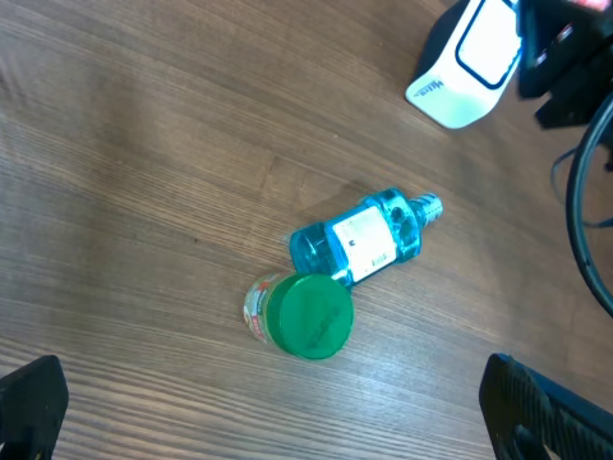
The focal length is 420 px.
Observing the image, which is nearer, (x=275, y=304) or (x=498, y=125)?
(x=275, y=304)

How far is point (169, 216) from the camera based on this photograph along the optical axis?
35.5 cm

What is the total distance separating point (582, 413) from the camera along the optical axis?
70 millimetres

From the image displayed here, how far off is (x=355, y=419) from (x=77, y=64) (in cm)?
41.9

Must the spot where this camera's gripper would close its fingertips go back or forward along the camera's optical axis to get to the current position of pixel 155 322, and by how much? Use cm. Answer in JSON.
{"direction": "forward", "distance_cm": 24.6}

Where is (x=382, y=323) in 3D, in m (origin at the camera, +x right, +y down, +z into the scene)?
(0.080, 0.100, 0.447)

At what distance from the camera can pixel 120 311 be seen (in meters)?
0.33

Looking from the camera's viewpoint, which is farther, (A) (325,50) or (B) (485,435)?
(B) (485,435)

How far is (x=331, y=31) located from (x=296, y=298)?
0.30 meters

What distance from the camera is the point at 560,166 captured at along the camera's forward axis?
60.8 cm

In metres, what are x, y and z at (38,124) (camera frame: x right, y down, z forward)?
(-0.214, -0.084, 0.314)

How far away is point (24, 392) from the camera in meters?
0.08

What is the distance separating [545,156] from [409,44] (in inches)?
10.18

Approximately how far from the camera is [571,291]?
1.951ft

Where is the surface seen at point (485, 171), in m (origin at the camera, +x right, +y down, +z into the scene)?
(0.225, -0.073, 0.538)

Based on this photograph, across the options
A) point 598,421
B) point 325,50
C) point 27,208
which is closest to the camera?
point 598,421

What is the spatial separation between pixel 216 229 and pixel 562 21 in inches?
11.83

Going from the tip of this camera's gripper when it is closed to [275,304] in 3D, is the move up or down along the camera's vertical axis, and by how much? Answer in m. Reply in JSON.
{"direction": "down", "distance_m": 0.022}

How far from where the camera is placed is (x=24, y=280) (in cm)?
30.0

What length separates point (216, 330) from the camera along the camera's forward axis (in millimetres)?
364

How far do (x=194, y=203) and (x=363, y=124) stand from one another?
208 mm

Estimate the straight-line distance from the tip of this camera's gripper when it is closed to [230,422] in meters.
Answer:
0.31

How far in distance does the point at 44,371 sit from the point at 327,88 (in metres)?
0.41

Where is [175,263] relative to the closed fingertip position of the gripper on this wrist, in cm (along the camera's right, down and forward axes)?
(-10.6, -0.4, 25.9)

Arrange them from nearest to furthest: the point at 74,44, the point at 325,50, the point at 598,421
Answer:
the point at 598,421 → the point at 74,44 → the point at 325,50

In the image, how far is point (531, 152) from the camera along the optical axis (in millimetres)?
582

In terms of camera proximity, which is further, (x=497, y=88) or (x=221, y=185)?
(x=497, y=88)
